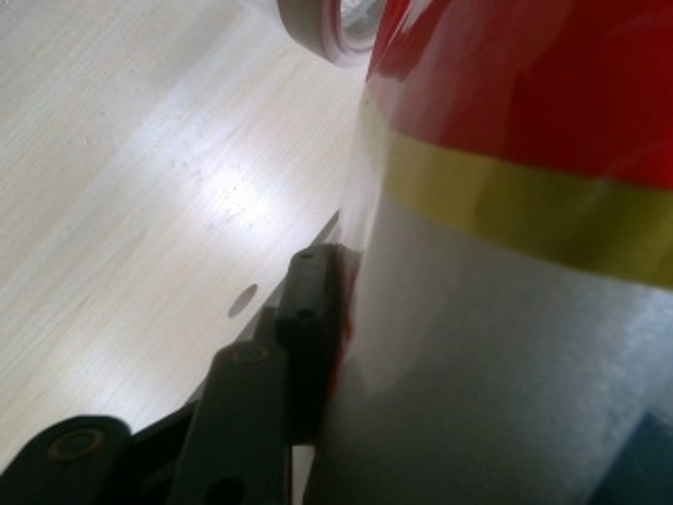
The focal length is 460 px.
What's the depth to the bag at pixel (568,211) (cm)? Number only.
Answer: 5.1
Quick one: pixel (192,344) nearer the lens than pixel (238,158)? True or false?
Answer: False.
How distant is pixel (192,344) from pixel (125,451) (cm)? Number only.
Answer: 34.5
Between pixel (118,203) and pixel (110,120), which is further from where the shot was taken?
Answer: pixel (118,203)
